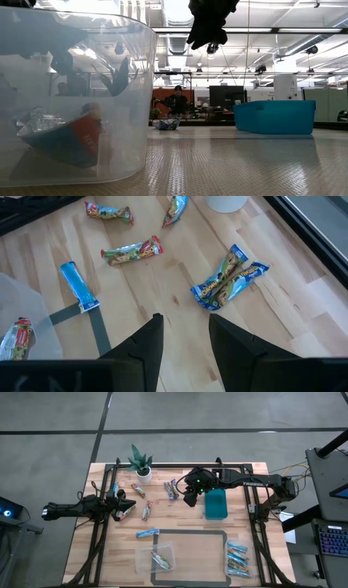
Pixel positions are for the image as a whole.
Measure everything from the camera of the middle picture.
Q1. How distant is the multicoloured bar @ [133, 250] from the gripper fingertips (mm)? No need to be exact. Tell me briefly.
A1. My estimate: 297mm.

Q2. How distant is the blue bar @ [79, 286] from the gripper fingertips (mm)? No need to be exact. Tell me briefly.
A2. My estimate: 318mm.

